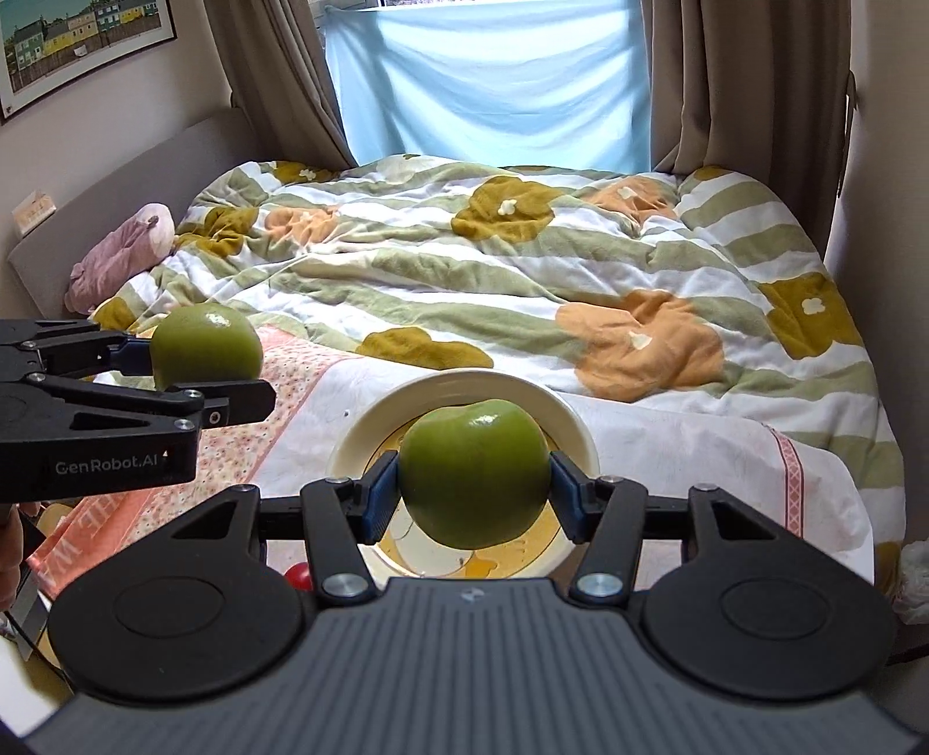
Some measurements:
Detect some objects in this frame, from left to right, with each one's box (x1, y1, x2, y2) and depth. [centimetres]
pink pillow: [64, 204, 175, 314]; 90.3 cm
brown curtain: [205, 0, 357, 170]; 117.3 cm
light blue cloth: [324, 0, 650, 173]; 119.2 cm
round plate: [327, 369, 599, 587]; 28.6 cm

